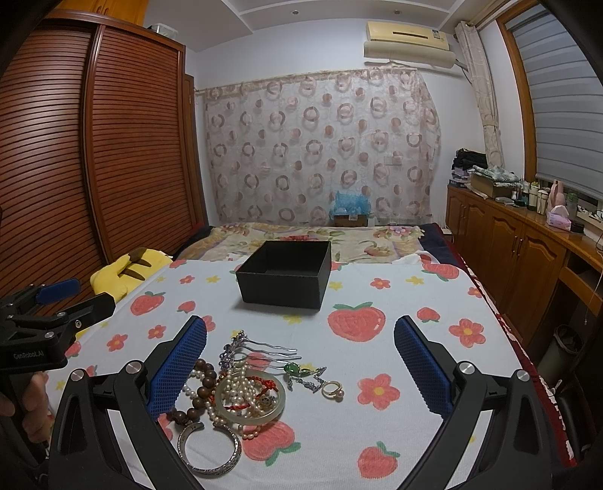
So is pixel (448, 165) further from the camera than 0.9 meters, would you say? Answer yes or no.
Yes.
What is the depth value of pixel (399, 115)?
Approx. 1.70 meters.
Which one's further back, pixel (139, 251) or pixel (309, 74)?
Pixel (309, 74).
Find the depth of pixel (433, 328).
Approx. 0.26 meters.
